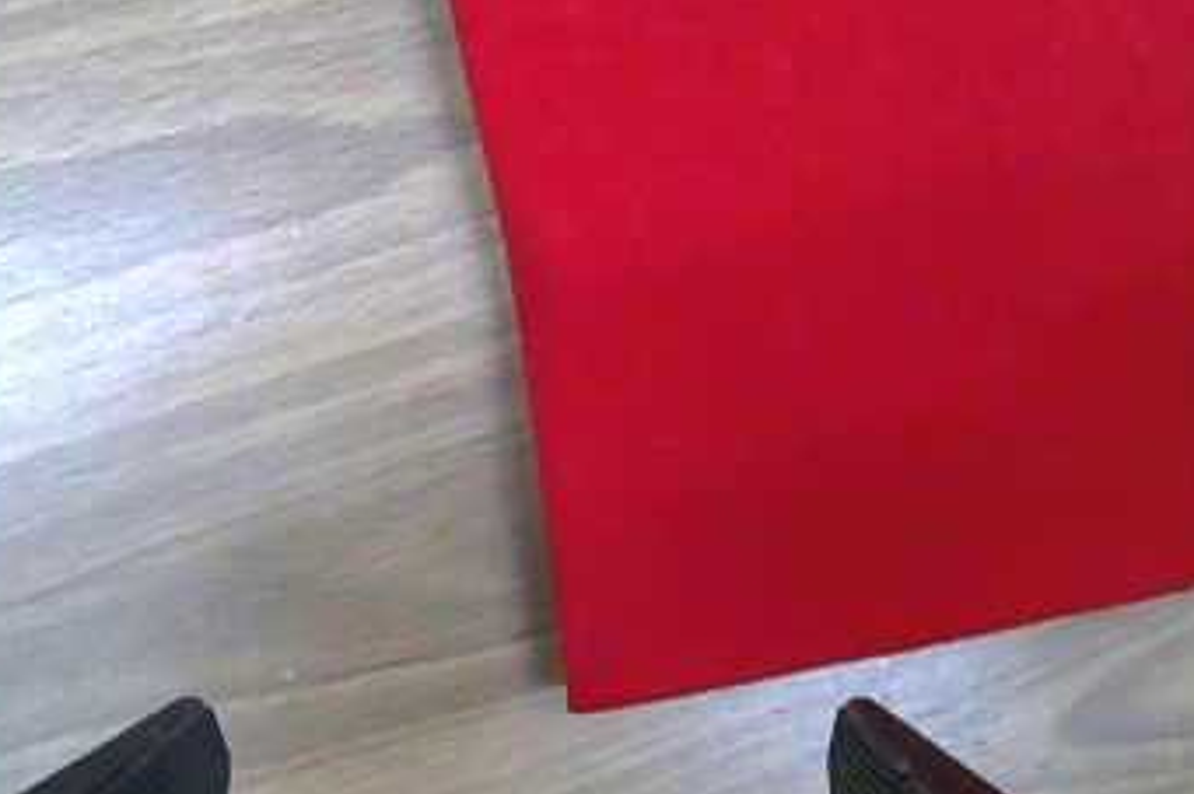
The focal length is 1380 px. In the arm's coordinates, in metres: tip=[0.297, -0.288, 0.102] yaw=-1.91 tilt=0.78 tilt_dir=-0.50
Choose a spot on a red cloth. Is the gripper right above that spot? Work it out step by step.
Red cloth: at (1083, 152)
Where the gripper would land: (462, 617)
Gap right in the image ≈ 0.102 m
Gap up in the image ≈ 0.077 m
Image right, in the arm's axes = (cos(yaw), sin(yaw)) = (cos(-1.91), sin(-1.91)) = (-0.333, -0.943)
Image up, in the arm's axes = (-sin(yaw), cos(yaw)) = (0.943, -0.333)
Move = gap right × image right + gap up × image up = 0.102 × (-0.333, -0.943) + 0.077 × (0.943, -0.333) = (0.039, -0.122) m
Goal = tip + move = (0.297, -0.288) + (0.039, -0.122) = (0.336, -0.410) m
Length of the move = √(0.039² + (-0.122)²) = 0.128 m
Lined up (within 0.02 m)? 0.128 ≥ 0.02, so no
